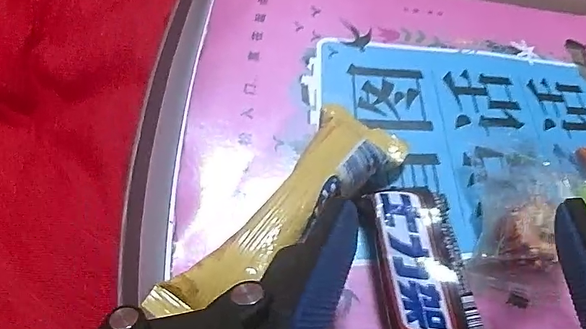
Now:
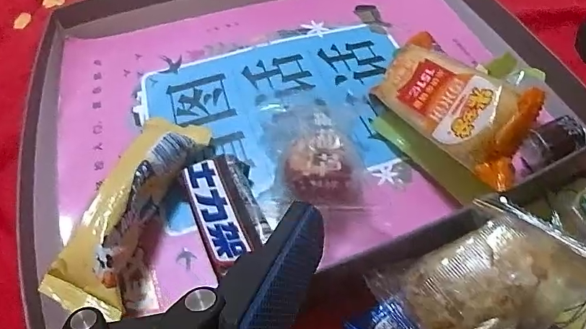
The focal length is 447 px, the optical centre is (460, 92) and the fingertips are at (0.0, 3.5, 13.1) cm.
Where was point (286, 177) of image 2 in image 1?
[500, 242]
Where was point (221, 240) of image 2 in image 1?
[415, 303]
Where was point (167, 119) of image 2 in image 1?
[346, 108]
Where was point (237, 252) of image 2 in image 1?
[433, 325]
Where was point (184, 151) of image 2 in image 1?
[375, 167]
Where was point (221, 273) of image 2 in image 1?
out of view
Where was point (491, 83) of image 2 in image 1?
out of view
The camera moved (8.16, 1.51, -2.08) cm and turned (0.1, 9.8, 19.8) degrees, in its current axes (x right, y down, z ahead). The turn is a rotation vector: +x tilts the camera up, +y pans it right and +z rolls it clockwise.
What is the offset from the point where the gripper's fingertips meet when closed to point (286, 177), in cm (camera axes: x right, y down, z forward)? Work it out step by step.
Same point in image 1: (500, 242)
Lens distortion: too large to triangulate
Depth ≈ 17.5 cm
Right of the camera ≈ -7.3 cm
Down from the camera ≈ 3.6 cm
From the fingertips = (right, down, depth) - fingertips = (-7.3, 3.6, 17.5) - (0.0, 3.5, 13.1) = (-7.3, 0.1, 4.4) cm
Between the fingers? no
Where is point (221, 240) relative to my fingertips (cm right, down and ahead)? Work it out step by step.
Same point in image 1: (415, 303)
Lens distortion: too large to triangulate
Depth ≈ 15.1 cm
Right of the camera ≈ -9.4 cm
Down from the camera ≈ 5.8 cm
From the fingertips = (right, down, depth) - fingertips = (-9.4, 5.8, 15.1) - (0.0, 3.5, 13.1) = (-9.4, 2.3, 2.0) cm
Between the fingers? no
